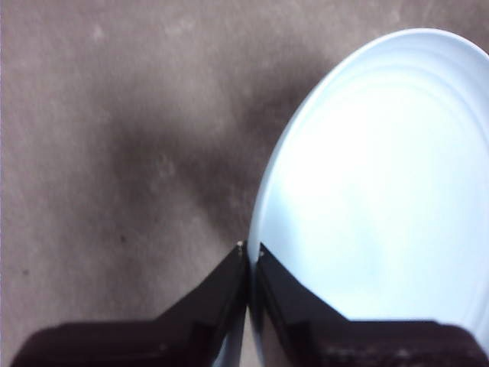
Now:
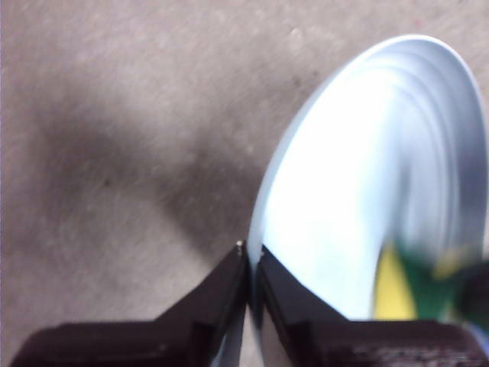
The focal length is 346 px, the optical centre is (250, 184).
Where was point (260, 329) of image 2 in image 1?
on the gripper
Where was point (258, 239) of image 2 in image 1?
moved
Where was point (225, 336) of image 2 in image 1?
on the gripper
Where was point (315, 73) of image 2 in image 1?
hidden
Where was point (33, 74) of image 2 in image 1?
[229, 76]
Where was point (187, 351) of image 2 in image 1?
on the gripper
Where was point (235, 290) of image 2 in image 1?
on the gripper
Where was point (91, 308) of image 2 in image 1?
hidden
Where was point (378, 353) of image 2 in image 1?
on the gripper
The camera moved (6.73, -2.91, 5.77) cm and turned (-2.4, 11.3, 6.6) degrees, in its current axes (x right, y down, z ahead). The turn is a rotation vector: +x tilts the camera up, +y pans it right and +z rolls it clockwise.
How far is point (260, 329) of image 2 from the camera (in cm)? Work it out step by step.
Match in image 1: it moves with the camera, so can't triangulate
Depth ~ 11.0 cm
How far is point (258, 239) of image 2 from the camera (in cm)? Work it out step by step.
Match in image 1: it moved, so can't triangulate
Depth ~ 11.5 cm
